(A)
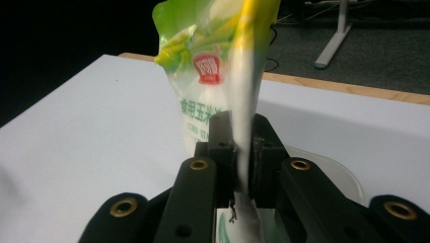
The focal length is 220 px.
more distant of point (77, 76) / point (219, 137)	point (77, 76)
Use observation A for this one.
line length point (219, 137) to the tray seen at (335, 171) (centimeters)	19
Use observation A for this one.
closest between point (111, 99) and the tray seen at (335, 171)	tray seen at (335, 171)
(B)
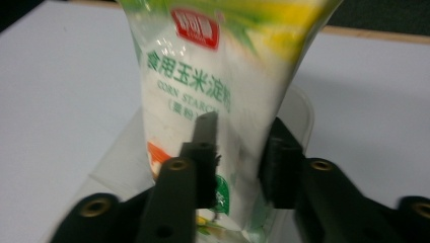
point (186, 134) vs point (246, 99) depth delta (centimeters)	4
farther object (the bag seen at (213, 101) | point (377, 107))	point (377, 107)
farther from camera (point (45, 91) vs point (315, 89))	point (45, 91)
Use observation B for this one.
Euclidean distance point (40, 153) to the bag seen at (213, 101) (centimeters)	28
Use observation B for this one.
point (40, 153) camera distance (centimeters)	27
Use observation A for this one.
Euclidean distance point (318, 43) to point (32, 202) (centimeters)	166
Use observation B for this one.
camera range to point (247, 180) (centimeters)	9
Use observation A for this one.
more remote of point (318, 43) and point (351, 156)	point (318, 43)
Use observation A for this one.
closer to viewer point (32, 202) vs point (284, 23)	point (32, 202)
